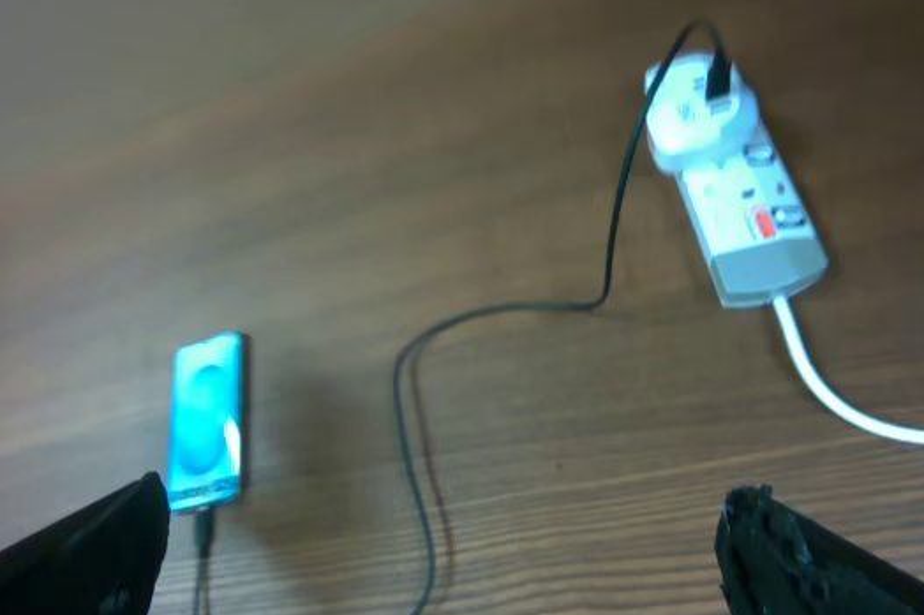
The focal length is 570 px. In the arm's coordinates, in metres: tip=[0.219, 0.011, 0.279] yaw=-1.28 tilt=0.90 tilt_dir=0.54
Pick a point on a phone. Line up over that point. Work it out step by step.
Phone: pixel (208, 381)
Going straight down, the gripper lands at: (588, 554)
Gap right in the image ≈ -0.305 m
Gap up in the image ≈ 0.136 m
Image right, in the arm's axes = (cos(yaw), sin(yaw)) = (cos(-1.28), sin(-1.28)) = (0.287, -0.958)
Image up, in the arm's axes = (-sin(yaw), cos(yaw)) = (0.958, 0.287)
Move = gap right * image right + gap up * image up = -0.305 * (0.287, -0.958) + 0.136 * (0.958, 0.287) = (0.043, 0.331) m
Goal = tip + move = (0.219, 0.011) + (0.043, 0.331) = (0.262, 0.342) m
Length of the move = sqrt(0.043^2 + 0.331^2) = 0.334 m
Already lined up (within 0.02 m)? 0.334 >= 0.02, so no
